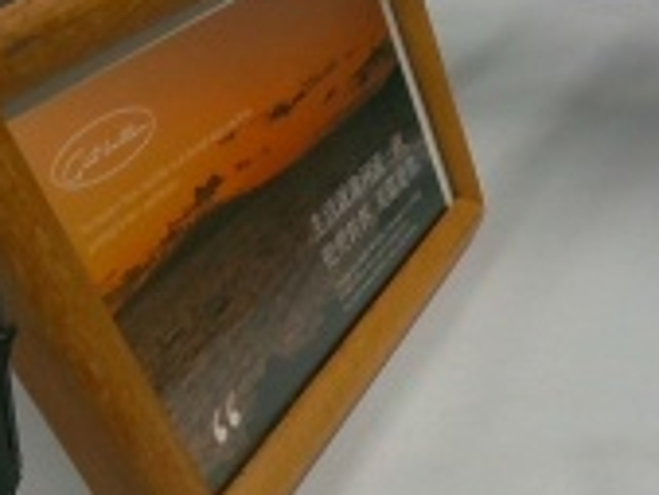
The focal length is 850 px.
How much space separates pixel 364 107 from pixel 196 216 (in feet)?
0.25

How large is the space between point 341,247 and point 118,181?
74mm

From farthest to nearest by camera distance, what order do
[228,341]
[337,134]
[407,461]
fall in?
[337,134], [407,461], [228,341]

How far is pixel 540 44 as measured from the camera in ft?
1.50

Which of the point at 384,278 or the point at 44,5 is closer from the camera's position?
the point at 44,5

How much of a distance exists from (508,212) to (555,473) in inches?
4.98

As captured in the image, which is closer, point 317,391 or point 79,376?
point 79,376

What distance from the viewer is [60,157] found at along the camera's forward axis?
169 mm

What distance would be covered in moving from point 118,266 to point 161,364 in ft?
0.07

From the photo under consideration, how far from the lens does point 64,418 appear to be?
0.17 metres

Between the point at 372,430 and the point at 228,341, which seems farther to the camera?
the point at 372,430

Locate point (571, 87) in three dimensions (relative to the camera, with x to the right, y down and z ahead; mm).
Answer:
(115, -76, 407)

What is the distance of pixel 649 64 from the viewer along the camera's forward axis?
42.8 cm

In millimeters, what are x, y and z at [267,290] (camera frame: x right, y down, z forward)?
(-15, 11, 208)

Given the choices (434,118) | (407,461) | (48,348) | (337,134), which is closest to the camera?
(48,348)

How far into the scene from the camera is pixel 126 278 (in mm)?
175

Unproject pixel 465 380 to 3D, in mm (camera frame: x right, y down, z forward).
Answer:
(39, 38, 242)

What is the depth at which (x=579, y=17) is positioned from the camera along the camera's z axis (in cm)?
48.8

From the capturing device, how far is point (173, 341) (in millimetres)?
182

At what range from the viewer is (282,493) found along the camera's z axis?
19.6 cm

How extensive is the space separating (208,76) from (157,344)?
0.217 feet

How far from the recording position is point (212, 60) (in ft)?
0.67

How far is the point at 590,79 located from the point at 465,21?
101 millimetres
